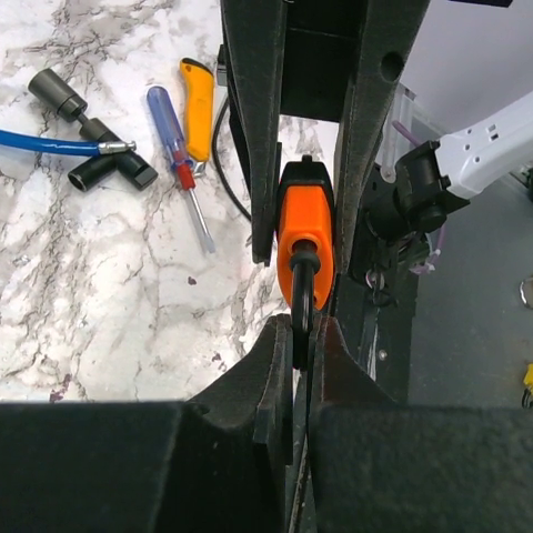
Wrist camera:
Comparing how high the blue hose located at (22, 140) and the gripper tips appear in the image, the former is higher.
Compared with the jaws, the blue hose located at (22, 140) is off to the left.
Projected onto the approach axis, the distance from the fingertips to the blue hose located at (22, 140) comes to 24 cm.
